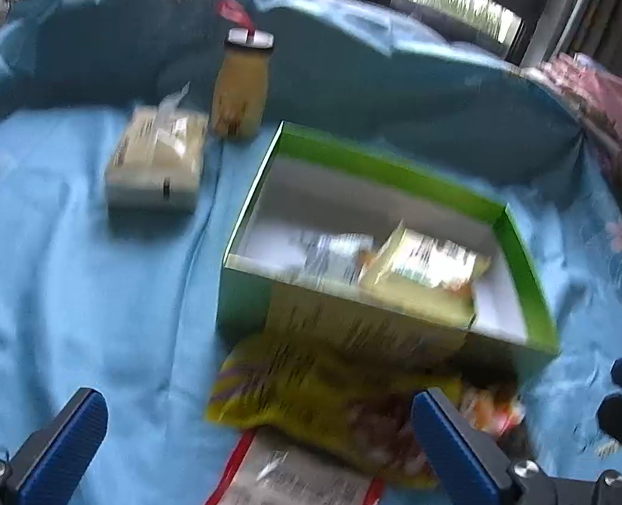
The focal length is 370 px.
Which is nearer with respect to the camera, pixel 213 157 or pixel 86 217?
pixel 86 217

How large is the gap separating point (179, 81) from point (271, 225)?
30.4 centimetres

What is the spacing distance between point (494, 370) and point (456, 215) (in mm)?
197

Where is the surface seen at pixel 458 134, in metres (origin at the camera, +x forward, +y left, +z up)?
(0.580, -0.260, 0.207)

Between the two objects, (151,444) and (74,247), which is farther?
(74,247)

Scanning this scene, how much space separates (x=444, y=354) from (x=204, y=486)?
173 millimetres

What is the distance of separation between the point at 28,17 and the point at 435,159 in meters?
0.760

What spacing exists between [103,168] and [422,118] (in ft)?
1.601

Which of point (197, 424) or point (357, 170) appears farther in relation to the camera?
point (357, 170)

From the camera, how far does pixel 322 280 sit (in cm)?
26.9

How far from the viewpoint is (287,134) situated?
0.361 metres

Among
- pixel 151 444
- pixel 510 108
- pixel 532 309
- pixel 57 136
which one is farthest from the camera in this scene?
pixel 510 108

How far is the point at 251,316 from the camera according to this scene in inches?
9.67

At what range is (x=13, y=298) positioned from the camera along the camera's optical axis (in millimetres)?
213

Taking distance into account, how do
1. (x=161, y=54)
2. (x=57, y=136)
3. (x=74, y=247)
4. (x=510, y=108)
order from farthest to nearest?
1. (x=510, y=108)
2. (x=161, y=54)
3. (x=57, y=136)
4. (x=74, y=247)

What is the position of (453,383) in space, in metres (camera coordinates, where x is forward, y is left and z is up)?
(0.229, -0.101, -0.088)

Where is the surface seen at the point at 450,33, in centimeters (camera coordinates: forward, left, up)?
(120.0, -58.0, 88.0)

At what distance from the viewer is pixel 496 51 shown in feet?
4.107

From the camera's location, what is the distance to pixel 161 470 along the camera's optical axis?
0.572 ft

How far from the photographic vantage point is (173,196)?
32.2cm

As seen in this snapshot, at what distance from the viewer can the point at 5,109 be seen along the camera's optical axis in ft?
1.319

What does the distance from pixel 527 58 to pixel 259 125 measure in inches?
55.00

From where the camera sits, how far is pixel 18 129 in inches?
14.69
